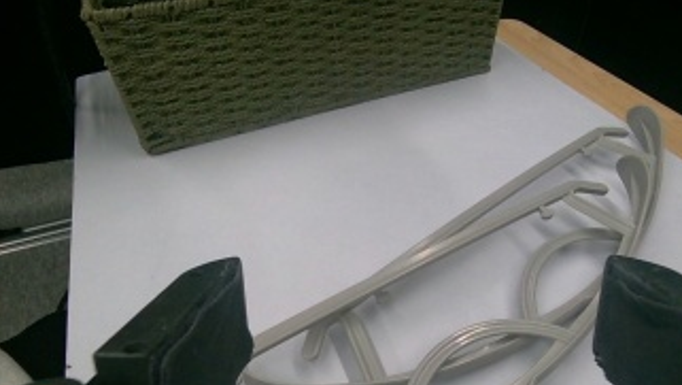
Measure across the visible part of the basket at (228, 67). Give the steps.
Real size ≈ 35.0 cm
Edges: (113, 75), (468, 75)
Size in the image = 468 - 113 = 355 px
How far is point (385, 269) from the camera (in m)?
0.301
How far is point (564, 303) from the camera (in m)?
0.302
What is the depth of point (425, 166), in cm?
40.6
